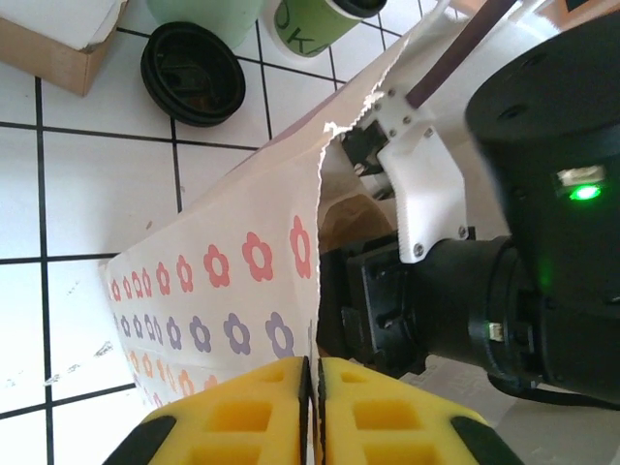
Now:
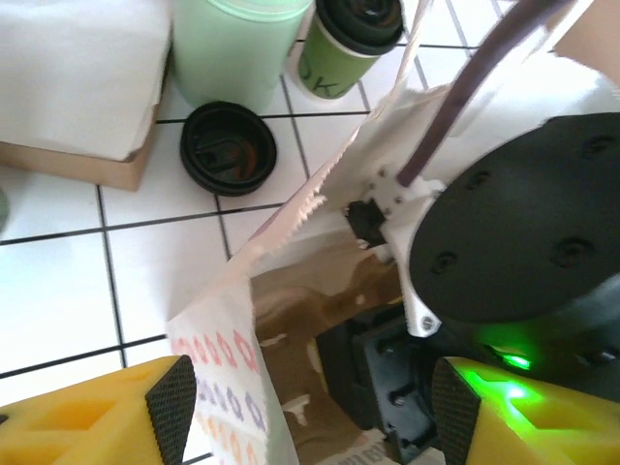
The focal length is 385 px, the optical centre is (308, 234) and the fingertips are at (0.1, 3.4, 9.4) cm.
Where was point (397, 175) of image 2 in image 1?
[407, 96]
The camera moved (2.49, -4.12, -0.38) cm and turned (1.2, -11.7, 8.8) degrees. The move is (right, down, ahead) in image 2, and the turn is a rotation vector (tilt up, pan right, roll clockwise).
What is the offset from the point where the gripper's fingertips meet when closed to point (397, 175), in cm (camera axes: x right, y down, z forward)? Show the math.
Same point in image 1: (407, 96)
Lens distortion: small
Corrected for the turn = (407, 96) rotated by (-1.2, 11.7, -8.8) degrees = (471, 75)
Parallax in y = 75 - 175 = -100 px
Pixels from centre = 75 - 234 = -159 px
Depth = (focal length * move down - pixels from centre * move ahead) / parallax = (385 * (-4.12) - (-159) * (-0.38)) / (-100) = (-1586.2 - 60.42) / (-100) = -1646.62 / (-100) = 16.5 cm
Right of the camera = (x - centre x) * depth / focal length = (397 - 308) * 16.5 / 385 = 3.8 cm
Down from the camera = (y - centre y) * depth / focal length = (175 - 234) * 16.5 / 385 = -2.5 cm
Offset = (right, down, depth) - fingertips = (3.8, -2.5, 16.5) - (0.1, 3.4, 9.4) = (3.7, -5.9, 7.1) cm
If I closed now, would that point be between the fingertips? no
